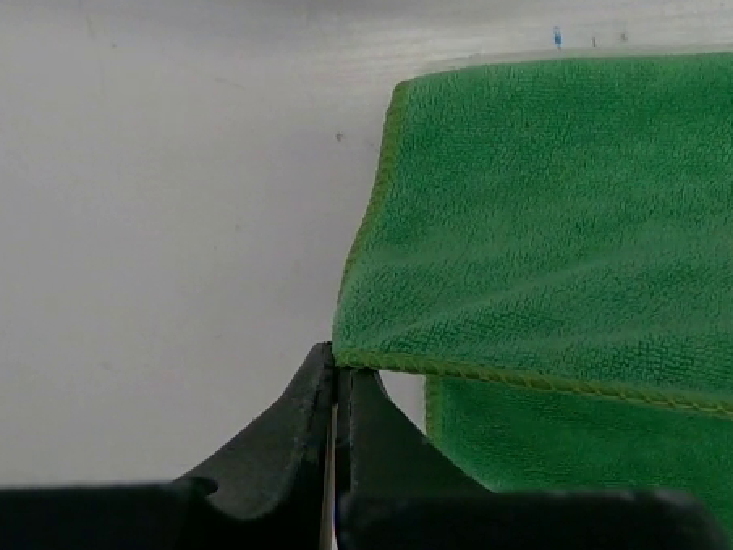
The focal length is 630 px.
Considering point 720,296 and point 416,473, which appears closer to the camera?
point 416,473

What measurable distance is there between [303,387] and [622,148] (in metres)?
0.105

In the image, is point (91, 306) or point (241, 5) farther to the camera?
point (91, 306)

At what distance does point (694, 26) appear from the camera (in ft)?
0.558

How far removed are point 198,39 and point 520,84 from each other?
4.77 inches

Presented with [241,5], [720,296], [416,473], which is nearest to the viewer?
[416,473]

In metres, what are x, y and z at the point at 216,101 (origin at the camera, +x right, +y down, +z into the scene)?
(-0.055, -0.064, 0.231)

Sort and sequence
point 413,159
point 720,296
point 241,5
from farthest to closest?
point 241,5 → point 413,159 → point 720,296

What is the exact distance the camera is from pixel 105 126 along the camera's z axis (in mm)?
252

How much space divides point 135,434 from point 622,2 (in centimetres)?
26.1

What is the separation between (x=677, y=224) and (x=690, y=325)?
2.7cm

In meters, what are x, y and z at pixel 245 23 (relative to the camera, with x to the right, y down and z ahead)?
(-0.043, -0.089, 0.218)

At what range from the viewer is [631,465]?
0.587ft

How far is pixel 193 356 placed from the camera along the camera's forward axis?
26.6 centimetres

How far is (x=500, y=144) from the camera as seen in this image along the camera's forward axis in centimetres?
16.8

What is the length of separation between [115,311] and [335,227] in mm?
114

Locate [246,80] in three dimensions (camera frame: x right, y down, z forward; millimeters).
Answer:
(-43, -70, 224)

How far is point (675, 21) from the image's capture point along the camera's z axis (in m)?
0.171

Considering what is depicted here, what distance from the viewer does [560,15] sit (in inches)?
7.15

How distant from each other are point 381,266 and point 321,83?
0.091 meters

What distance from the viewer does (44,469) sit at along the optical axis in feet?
1.054

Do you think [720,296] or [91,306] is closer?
[720,296]

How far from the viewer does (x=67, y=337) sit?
0.291m
